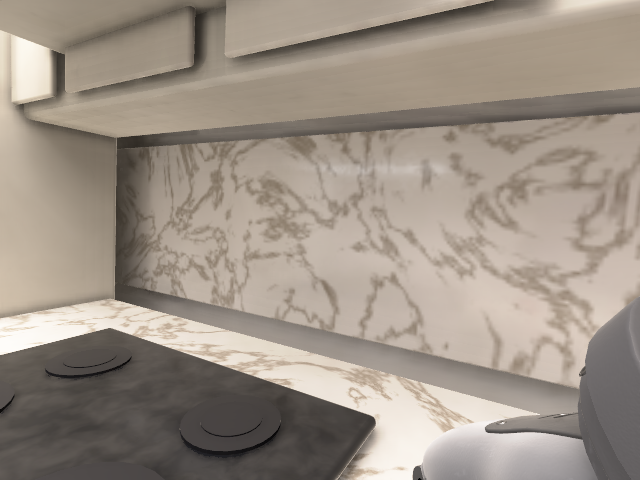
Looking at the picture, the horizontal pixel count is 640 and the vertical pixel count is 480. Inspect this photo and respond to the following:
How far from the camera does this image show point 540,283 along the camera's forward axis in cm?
75.8

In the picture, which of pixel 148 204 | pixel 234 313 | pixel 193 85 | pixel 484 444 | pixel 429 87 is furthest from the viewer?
pixel 148 204

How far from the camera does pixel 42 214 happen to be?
1.050m

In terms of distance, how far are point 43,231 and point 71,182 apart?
168mm

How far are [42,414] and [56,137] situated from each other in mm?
871

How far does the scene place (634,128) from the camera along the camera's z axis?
26.59 inches

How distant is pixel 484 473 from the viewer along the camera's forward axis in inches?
3.84

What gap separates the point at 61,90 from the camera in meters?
0.893

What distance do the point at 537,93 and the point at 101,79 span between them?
2.788 ft

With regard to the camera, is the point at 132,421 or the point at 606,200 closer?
the point at 132,421

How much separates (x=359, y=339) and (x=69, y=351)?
69.4cm

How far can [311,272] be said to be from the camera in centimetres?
103.1

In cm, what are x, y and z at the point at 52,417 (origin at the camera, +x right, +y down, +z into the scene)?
(-37.6, 24.9, 50.6)

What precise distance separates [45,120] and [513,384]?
140.8 centimetres

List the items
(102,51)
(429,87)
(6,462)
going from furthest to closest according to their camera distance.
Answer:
(102,51), (429,87), (6,462)

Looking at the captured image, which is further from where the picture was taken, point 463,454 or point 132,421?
point 132,421

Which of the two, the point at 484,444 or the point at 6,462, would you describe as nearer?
the point at 484,444

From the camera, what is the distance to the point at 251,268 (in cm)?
113.9

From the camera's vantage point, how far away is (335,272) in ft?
3.260

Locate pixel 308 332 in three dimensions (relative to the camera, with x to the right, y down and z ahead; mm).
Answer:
(-36, 288, 1120)

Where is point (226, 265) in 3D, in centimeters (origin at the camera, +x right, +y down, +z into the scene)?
(-30.9, 8.4, 119.0)

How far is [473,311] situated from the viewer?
82.4 cm

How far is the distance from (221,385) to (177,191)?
864 mm
